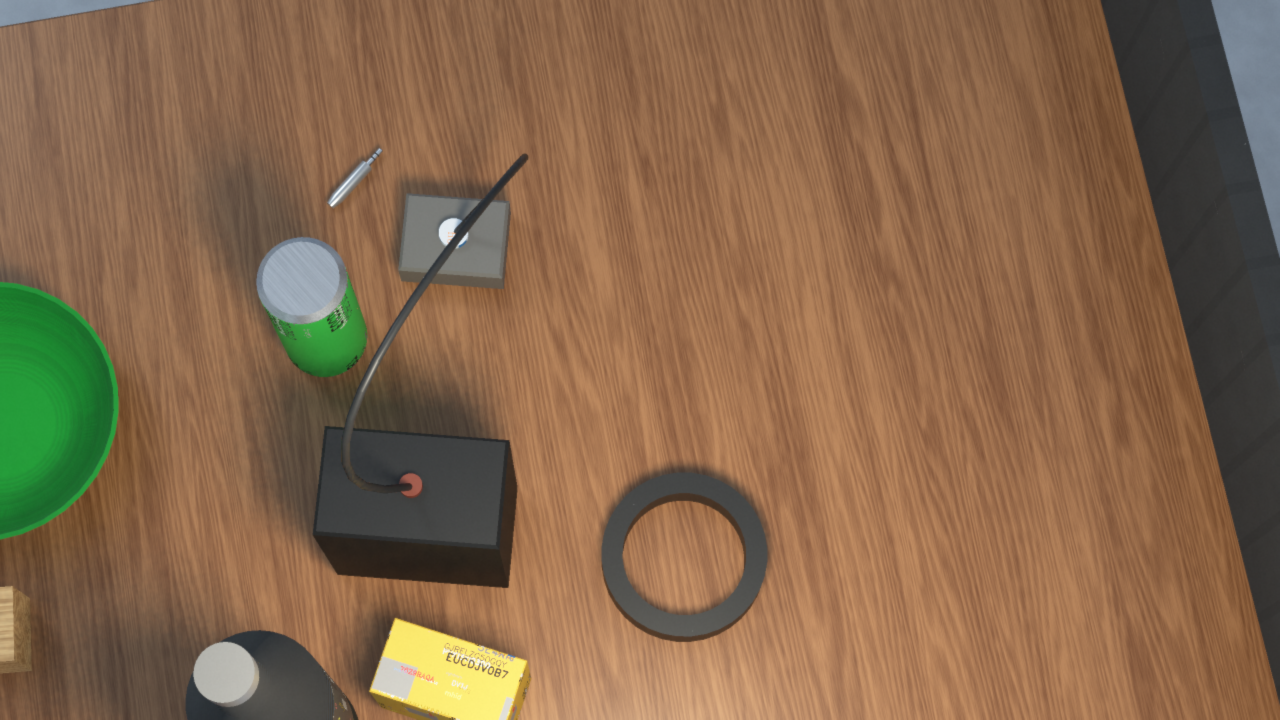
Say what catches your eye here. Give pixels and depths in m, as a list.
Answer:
- plug [352, 180]: 1.596 m
- bottle [263, 682]: 1.255 m

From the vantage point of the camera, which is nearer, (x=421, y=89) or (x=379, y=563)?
(x=379, y=563)

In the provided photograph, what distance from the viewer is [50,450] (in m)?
1.55

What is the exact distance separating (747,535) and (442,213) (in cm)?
28.1

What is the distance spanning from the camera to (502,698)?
1437 millimetres

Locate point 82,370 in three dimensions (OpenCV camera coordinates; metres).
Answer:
(-0.349, 0.007, 1.551)

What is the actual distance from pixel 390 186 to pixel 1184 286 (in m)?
0.51

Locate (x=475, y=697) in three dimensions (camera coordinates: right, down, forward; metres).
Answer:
(-0.095, 0.196, 1.437)

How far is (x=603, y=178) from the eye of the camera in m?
1.61

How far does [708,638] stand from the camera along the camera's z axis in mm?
1532

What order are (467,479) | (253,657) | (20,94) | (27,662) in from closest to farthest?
(253,657), (467,479), (27,662), (20,94)

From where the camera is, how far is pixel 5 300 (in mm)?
1545

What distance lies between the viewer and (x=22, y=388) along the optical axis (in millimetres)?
1563

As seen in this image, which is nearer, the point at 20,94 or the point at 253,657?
the point at 253,657

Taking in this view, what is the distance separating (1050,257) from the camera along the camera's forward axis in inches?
62.86

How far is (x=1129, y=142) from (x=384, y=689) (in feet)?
1.97

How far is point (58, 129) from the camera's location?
5.285 feet

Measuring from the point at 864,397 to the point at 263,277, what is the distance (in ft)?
1.28
